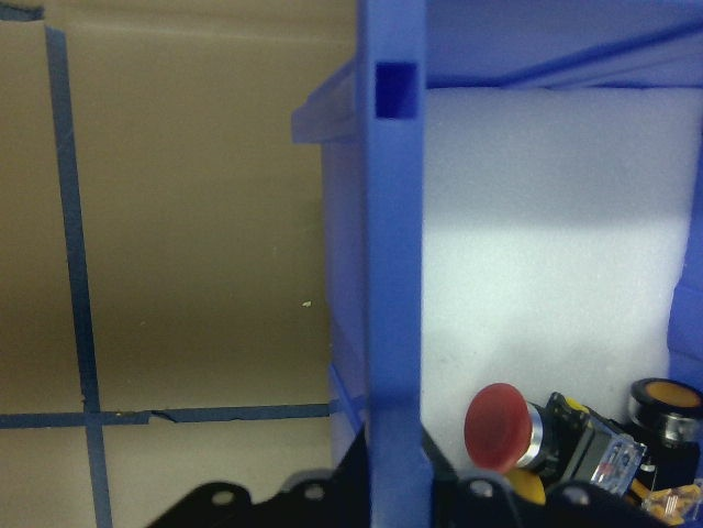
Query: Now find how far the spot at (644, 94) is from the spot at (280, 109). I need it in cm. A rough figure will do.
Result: 19
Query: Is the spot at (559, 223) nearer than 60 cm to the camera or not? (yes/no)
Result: yes
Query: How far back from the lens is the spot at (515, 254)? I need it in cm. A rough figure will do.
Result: 24
